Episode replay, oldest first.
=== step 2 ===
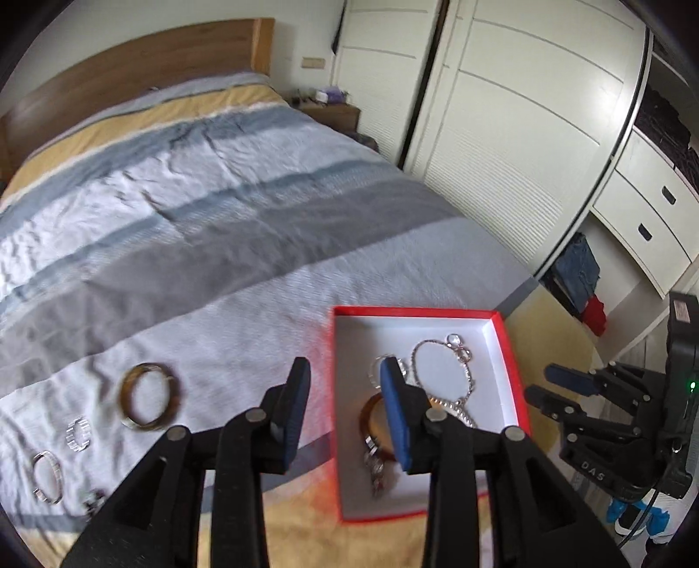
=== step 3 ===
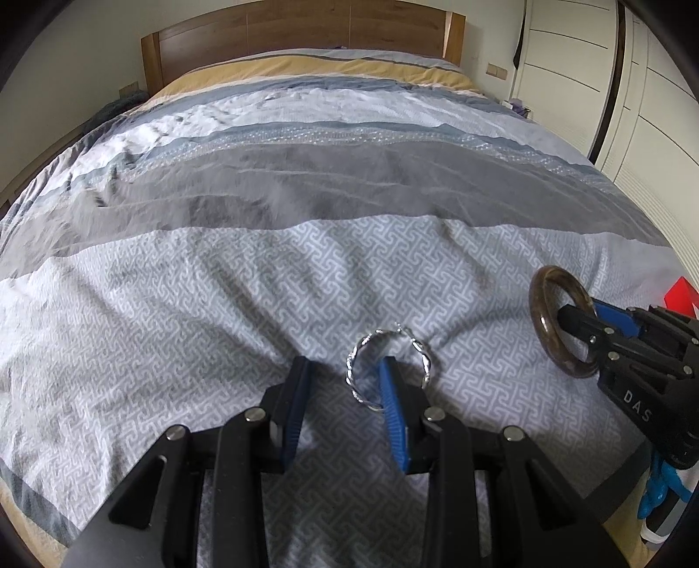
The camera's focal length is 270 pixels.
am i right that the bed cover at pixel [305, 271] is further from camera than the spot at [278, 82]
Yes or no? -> no
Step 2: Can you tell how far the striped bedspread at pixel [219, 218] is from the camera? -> 38.3 centimeters from the camera.
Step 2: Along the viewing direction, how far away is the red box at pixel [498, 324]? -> Its depth is about 28.8 centimeters.
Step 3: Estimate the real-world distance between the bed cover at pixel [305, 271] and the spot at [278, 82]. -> I get 80.1 centimeters.
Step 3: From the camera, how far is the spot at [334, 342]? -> Roughly 10.7 centimeters.
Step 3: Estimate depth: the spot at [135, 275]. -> That's 12.0 centimeters.
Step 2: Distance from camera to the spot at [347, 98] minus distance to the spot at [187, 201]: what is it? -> That's about 103.1 centimeters.
